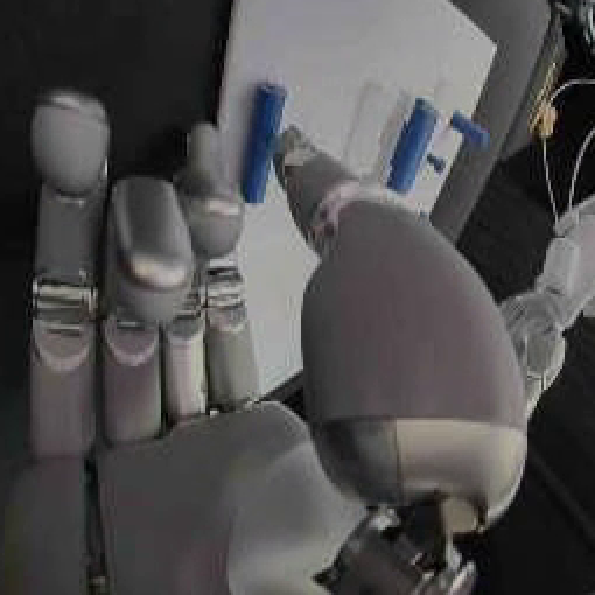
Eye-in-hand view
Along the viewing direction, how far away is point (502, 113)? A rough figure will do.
approximately 19 inches
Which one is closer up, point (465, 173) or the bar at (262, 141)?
the bar at (262, 141)
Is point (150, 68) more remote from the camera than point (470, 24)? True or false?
false
